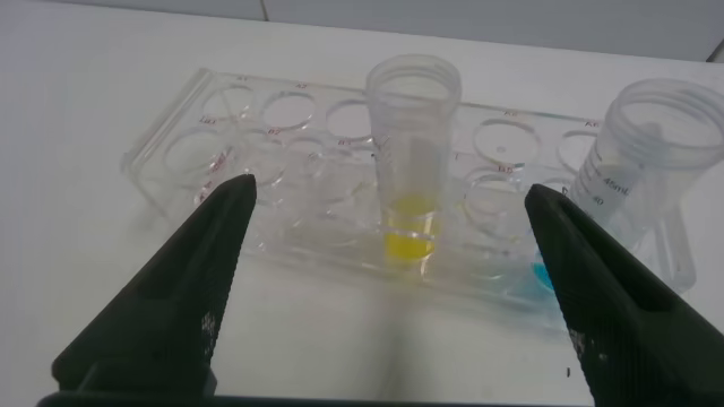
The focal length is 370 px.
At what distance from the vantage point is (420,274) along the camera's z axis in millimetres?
212

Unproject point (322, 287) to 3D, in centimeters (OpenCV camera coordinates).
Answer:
(-2.1, 4.6, 21.2)

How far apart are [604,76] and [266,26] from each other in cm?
32.1

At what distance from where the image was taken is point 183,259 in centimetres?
8.4

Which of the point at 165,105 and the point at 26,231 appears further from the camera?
the point at 165,105

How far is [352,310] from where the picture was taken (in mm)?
203

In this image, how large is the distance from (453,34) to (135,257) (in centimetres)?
31.9

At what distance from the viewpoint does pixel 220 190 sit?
10.6cm

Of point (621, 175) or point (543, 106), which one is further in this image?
point (543, 106)

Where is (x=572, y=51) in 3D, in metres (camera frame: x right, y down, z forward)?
(0.189, -0.138, 0.321)

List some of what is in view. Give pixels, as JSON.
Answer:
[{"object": "clear tube rack", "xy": [339, 204]}]

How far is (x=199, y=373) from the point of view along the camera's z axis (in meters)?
0.078

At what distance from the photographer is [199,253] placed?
3.35 inches

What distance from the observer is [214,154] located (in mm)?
280

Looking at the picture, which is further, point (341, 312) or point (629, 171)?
point (341, 312)

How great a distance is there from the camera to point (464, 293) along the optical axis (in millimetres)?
204

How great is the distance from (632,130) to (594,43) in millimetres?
266

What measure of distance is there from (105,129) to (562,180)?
358 millimetres
